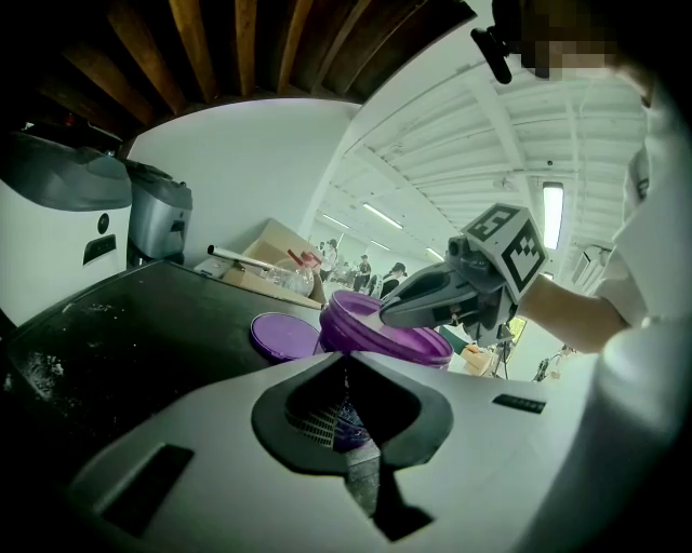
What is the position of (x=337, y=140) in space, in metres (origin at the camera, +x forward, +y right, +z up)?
(1.279, -0.070, 1.236)

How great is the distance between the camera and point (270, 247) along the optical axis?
1.151 metres

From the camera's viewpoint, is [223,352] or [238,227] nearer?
[223,352]

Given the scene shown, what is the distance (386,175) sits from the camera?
2194mm

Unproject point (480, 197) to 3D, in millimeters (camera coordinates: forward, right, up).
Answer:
(1810, 1921, 1085)

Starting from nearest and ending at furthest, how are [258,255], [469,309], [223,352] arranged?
[469,309]
[223,352]
[258,255]

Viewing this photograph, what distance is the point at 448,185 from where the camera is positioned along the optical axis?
6.469 feet

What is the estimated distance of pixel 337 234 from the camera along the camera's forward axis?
506.5 cm

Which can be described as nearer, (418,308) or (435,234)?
(418,308)

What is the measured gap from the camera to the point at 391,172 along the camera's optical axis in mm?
2205

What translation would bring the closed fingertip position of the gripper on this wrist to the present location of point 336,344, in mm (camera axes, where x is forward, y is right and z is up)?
(36, -16, -13)

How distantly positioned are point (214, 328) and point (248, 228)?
119.1cm

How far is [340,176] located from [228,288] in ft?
11.143

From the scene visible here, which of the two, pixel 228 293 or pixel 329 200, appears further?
pixel 329 200

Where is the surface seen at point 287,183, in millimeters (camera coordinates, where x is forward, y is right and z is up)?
(1217, -484, 751)

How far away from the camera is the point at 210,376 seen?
15.9 centimetres

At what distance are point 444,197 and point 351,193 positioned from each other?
2185mm

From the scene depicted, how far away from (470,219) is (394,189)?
1528 mm

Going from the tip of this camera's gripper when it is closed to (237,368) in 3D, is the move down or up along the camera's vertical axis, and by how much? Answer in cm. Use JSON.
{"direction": "down", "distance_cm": 8.9}

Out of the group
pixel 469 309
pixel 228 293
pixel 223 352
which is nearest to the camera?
pixel 469 309

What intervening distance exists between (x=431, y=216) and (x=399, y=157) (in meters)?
1.563

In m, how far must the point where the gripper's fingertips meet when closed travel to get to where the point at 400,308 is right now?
0.082

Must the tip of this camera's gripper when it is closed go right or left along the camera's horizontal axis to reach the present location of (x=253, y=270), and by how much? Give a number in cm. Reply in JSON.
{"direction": "left", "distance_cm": 51.7}

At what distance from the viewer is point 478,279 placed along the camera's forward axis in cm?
13.6

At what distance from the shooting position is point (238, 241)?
118.6cm

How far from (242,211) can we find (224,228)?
7.98 inches

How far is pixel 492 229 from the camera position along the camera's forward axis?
0.131m
